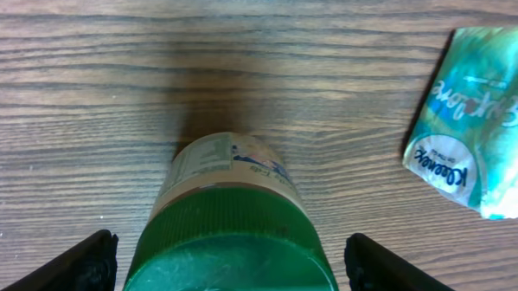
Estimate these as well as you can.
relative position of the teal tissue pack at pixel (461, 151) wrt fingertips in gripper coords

98 mm to the right, 17 mm up, 39 mm forward

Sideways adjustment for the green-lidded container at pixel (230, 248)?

2 mm to the left

